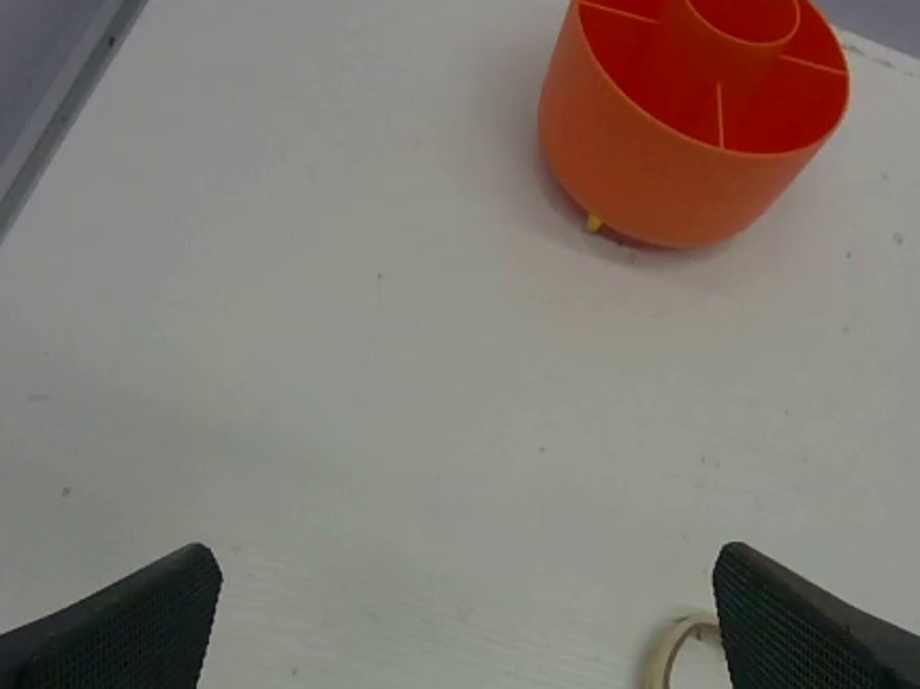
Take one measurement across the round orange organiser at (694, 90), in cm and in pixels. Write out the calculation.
True size: about 14.2 cm
Edges: (554, 58), (827, 136)
Size in the image = sqrt((827 - 554)^2 + (136 - 58)^2) = 284 px
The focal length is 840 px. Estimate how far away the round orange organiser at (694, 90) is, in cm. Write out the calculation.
Distance from the camera = focal length * true size / size in the image = 840 * 14.2 / 284 = 42.0 cm
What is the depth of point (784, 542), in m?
0.429
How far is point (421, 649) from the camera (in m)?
0.376
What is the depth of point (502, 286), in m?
0.447
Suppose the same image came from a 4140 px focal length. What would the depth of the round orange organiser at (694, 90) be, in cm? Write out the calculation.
Distance from the camera = focal length * true size / size in the image = 4140 * 14.2 / 284 = 207.0 cm
